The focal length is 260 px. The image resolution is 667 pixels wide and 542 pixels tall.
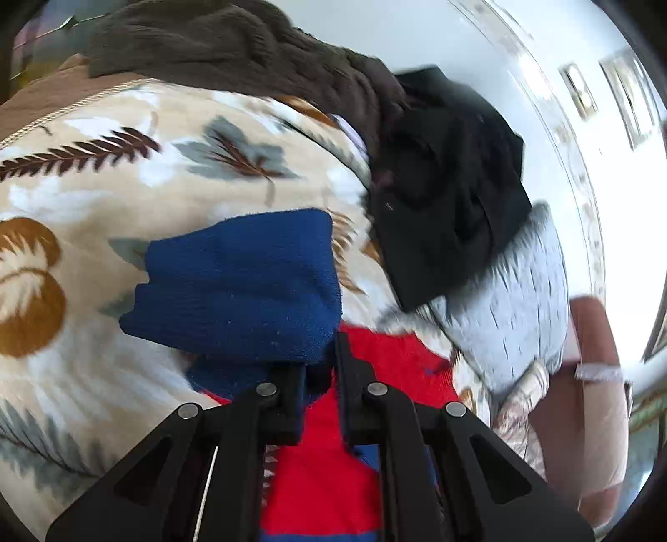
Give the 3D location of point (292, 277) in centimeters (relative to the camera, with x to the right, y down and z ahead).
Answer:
(-1.3, 0.2, 11.5)

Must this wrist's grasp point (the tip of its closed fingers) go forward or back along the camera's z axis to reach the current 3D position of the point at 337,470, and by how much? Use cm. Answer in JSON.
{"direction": "forward", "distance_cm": 6.4}

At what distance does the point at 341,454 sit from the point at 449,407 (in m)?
0.197

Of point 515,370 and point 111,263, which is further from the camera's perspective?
point 515,370

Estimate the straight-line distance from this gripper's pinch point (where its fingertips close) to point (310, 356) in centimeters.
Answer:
3.5

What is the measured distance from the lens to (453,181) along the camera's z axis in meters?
0.354

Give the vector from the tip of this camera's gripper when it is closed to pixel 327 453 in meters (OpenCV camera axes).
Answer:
(0.005, 0.133, 0.065)

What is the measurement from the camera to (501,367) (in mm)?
493

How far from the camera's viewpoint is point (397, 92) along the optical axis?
1.276ft

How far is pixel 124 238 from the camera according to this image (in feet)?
0.541

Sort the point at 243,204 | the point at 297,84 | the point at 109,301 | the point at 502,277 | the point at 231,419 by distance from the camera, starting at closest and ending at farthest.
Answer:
1. the point at 231,419
2. the point at 109,301
3. the point at 243,204
4. the point at 297,84
5. the point at 502,277

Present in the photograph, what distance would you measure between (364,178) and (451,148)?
16.8 centimetres

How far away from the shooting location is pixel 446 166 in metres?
0.363

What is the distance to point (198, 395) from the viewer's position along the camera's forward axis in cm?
15.6

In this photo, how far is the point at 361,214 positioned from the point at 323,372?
1.138 feet

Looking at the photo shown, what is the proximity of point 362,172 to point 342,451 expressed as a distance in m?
0.411

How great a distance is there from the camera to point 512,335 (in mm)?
454

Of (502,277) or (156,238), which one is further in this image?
(502,277)

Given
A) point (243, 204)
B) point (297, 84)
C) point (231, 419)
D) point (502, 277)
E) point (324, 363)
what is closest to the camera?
point (231, 419)

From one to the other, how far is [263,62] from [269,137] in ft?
0.480

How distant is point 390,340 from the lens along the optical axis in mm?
327

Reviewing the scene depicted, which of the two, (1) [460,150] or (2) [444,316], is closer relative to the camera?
(1) [460,150]

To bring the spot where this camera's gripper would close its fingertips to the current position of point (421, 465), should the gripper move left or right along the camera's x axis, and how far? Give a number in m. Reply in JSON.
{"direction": "right", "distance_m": 0.023}

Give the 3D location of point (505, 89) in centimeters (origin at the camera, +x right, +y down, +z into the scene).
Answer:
(46.7, -46.6, 39.3)

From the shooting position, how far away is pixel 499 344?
45.5cm

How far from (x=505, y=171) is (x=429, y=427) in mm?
600

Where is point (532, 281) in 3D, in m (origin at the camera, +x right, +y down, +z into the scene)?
(0.439, 0.018, 0.400)
